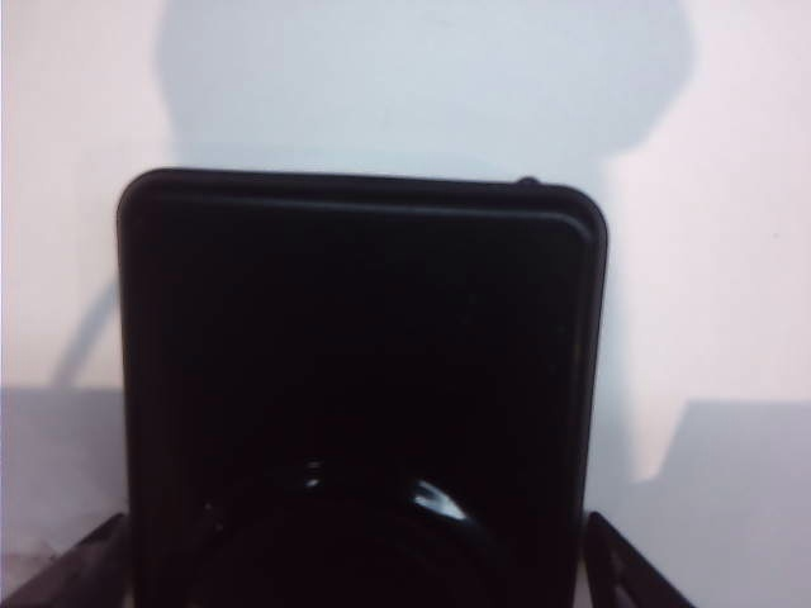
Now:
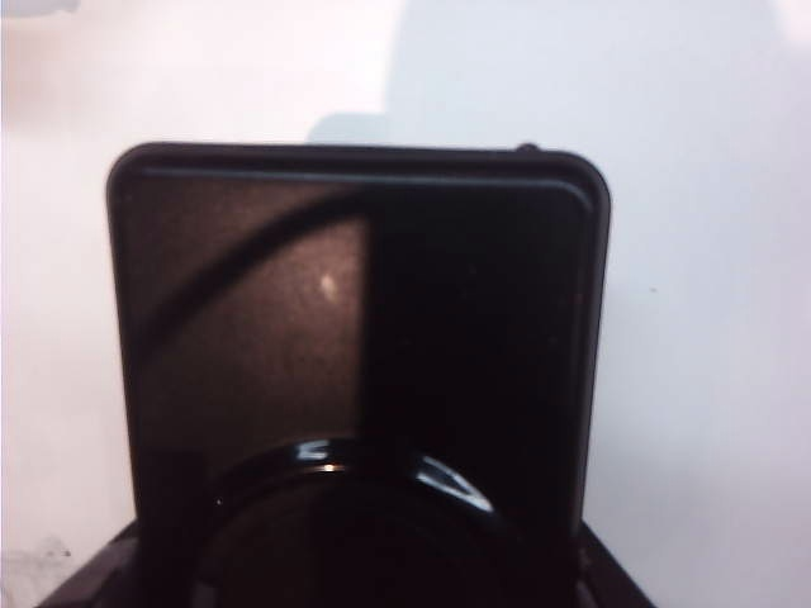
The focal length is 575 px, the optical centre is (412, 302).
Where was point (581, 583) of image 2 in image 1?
on the gripper
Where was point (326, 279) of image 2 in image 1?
moved
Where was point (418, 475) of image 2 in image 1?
moved
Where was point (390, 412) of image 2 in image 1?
moved
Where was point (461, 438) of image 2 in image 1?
moved
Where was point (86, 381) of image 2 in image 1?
out of view
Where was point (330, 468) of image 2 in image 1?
moved
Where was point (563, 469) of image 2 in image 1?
on the gripper
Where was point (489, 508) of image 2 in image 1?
moved
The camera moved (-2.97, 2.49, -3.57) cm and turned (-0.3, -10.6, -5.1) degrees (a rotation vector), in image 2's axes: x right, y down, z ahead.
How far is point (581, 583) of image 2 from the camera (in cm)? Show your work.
Same point in image 1: it moves with the camera, so can't triangulate
Depth by eye: about 8.6 cm
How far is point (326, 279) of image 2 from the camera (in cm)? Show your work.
Same point in image 1: it moved, so can't triangulate
Depth by eye: about 8.0 cm
